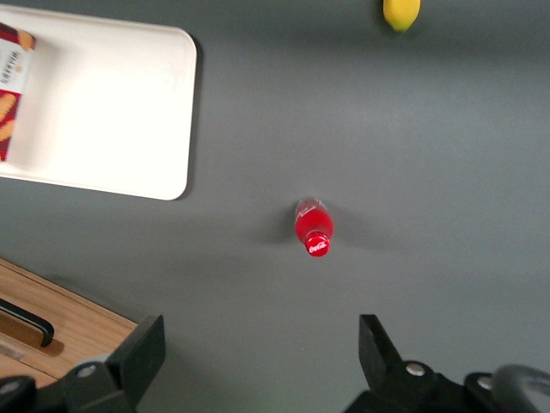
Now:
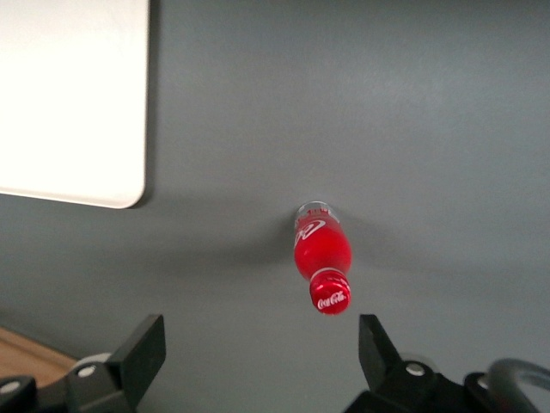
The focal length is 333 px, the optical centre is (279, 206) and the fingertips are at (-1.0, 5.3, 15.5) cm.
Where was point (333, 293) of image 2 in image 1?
[319, 242]
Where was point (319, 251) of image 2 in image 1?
[311, 222]
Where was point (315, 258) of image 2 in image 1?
[308, 226]
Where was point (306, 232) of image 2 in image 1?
[303, 212]
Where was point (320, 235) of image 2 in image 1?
[312, 213]
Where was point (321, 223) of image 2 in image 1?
[313, 207]
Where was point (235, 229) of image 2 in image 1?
[251, 216]
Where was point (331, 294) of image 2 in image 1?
[317, 243]
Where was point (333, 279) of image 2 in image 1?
[318, 234]
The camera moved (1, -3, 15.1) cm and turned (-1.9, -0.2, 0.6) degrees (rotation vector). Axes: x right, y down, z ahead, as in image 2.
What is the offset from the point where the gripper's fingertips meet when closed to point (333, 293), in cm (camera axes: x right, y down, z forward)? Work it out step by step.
Match in image 1: (319, 242)
Lens distortion: small
Without the rotation = (319, 242) rotated by (1.9, 0.2, -0.6) degrees = (320, 230)
Parallax in y = 230 − 293 = -63 px
Pixels from centre = 230 − 206 = 24 px
Depth = (focal length × move down − pixels from centre × move ahead) ÷ parallax = (333 × (-3) − 24 × 15.1) ÷ (-63) = (-999 − 362.4) ÷ (-63) = -1361.4 ÷ (-63) = 21.6 cm
Right of the camera = (x − centre x) × depth ÷ focal length = (333 − 279) × 21.6 ÷ 333 = 3.5 cm
Down from the camera = (y − centre y) × depth ÷ focal length = (293 − 206) × 21.6 ÷ 333 = 5.6 cm
From the fingertips = (right, down, depth) − fingertips = (3.5, 5.6, 21.6) − (-1.0, 5.3, 15.5) = (4.5, 0.3, 6.1) cm
Would the fingertips close on that exact spot? no
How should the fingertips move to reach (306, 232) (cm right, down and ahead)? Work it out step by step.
Match in image 1: (303, 212)
Lens distortion: small
Without the rotation = (303, 212) rotated by (1.9, 0.2, -0.6) degrees = (304, 201)
Parallax in y = 201 − 232 = -31 px
Pixels from centre = 201 − 206 = -5 px
Depth = (focal length × move down − pixels from centre × move ahead) ÷ parallax = (333 × (-3) − (-5) × 15.1) ÷ (-31) = (-999 − (-75.5)) ÷ (-31) = -923.5 ÷ (-31) = 29.8 cm
Right of the camera = (x − centre x) × depth ÷ focal length = (306 − 279) × 29.8 ÷ 333 = 2.4 cm
Down from the camera = (y − centre y) × depth ÷ focal length = (232 − 206) × 29.8 ÷ 333 = 2.3 cm
From the fingertips = (right, down, depth) − fingertips = (2.4, 2.3, 29.8) − (-1.0, 5.3, 15.5) = (3.4, -3.0, 14.3) cm
Would the fingertips close on that exact spot? no
